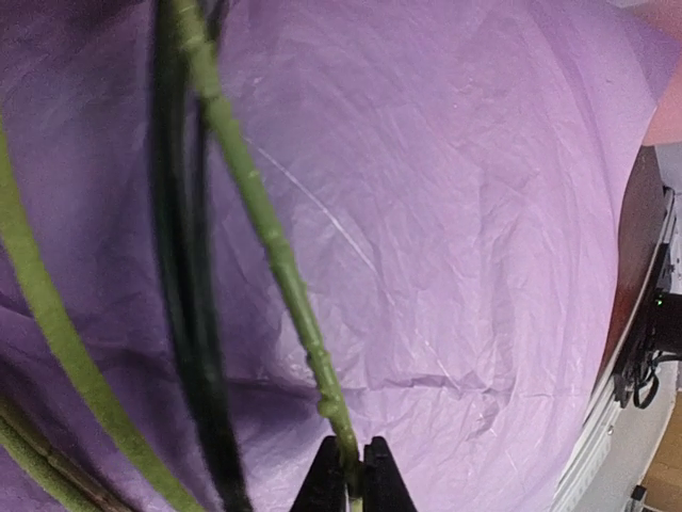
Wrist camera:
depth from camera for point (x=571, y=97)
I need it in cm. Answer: Roughly 15.9cm.
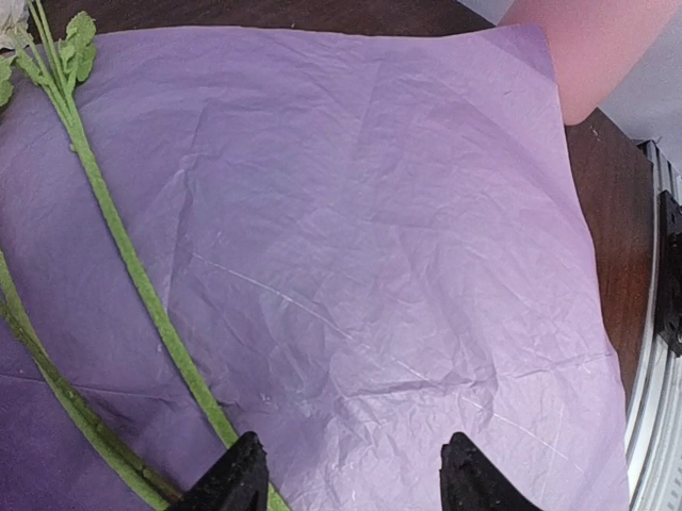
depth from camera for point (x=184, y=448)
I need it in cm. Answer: Roughly 13.0cm.
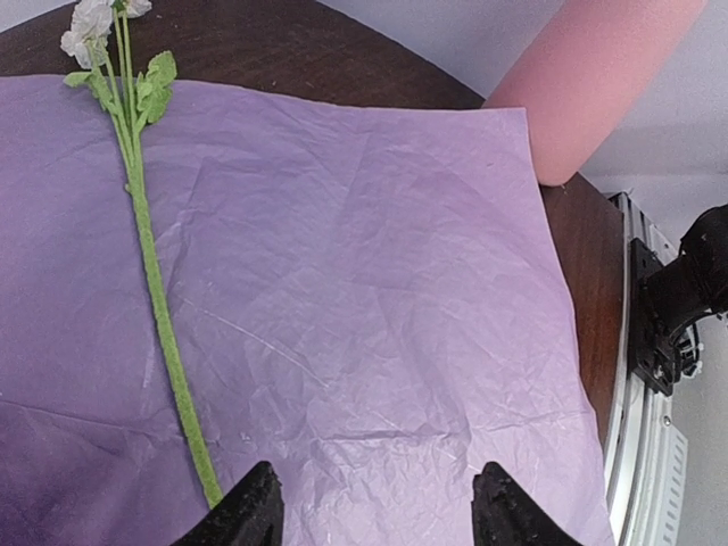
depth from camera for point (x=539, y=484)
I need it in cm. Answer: Roughly 18.9cm.
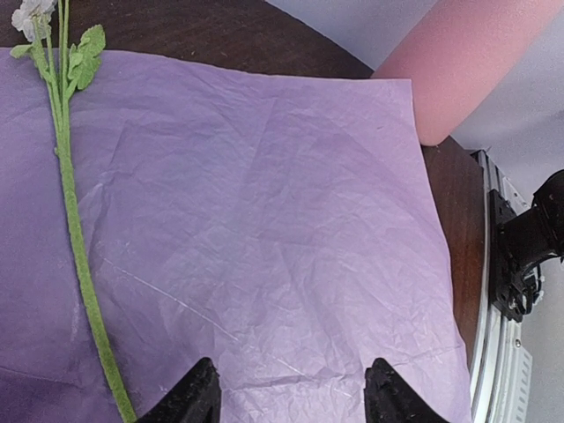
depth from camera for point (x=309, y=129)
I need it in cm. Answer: Roughly 25.0cm.
